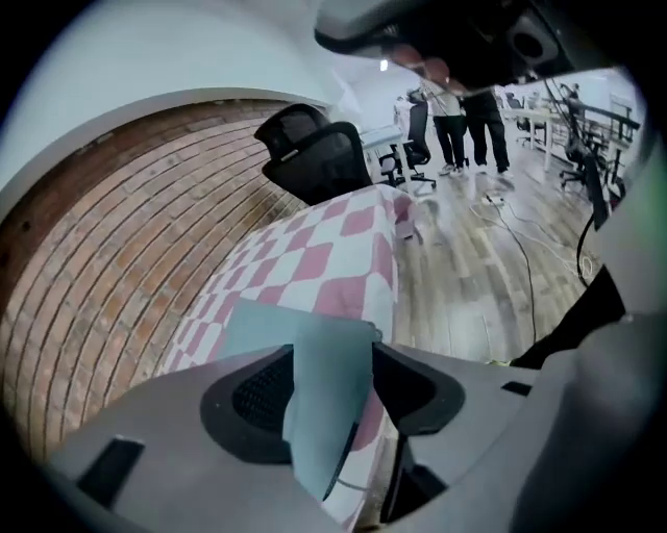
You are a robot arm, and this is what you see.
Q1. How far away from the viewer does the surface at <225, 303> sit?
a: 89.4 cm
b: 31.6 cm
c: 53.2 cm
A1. b

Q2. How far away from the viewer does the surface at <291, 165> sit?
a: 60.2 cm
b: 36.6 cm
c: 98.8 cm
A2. a

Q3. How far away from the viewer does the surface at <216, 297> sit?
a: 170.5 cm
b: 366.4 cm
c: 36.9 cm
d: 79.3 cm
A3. c

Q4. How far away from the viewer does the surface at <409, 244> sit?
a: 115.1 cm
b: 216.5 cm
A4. a

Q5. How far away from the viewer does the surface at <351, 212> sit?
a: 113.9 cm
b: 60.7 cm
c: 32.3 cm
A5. c

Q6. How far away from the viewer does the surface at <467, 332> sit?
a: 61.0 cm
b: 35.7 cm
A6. a

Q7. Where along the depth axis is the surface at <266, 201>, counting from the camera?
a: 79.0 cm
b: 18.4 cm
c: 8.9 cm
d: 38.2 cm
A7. a

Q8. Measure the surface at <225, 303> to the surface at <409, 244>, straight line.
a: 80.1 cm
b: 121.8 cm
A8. b

